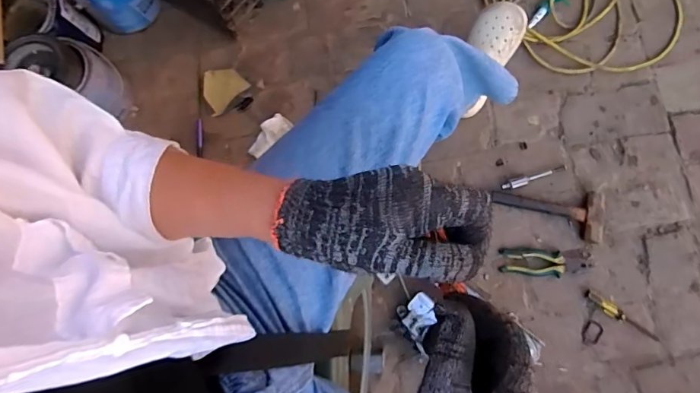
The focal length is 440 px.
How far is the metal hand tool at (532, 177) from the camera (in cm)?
94.3
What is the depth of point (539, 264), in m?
0.892
